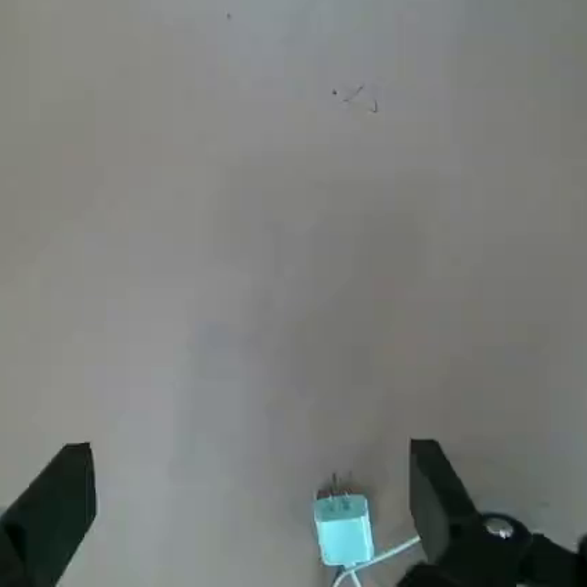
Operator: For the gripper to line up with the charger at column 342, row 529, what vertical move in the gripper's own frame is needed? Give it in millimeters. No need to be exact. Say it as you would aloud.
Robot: down one hundred eighty-three millimetres
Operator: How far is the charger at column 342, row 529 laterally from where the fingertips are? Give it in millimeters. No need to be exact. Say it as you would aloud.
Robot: right fifty-one millimetres
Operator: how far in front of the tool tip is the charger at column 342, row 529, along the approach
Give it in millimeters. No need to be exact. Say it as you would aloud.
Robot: two hundred thirty-four millimetres
